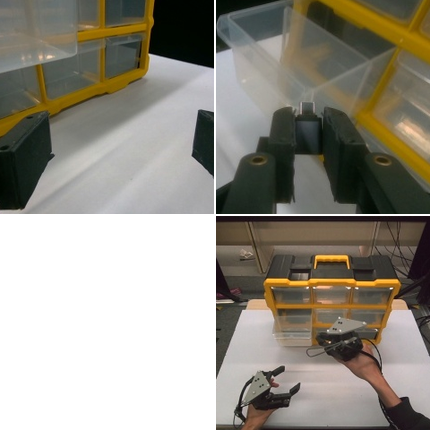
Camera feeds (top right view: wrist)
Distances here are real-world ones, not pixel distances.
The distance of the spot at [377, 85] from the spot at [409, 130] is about 5.4 centimeters.
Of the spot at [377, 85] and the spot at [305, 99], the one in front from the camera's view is the spot at [305, 99].
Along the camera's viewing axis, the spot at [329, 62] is 21.6 centimeters out.
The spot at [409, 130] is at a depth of 22.8 centimeters.
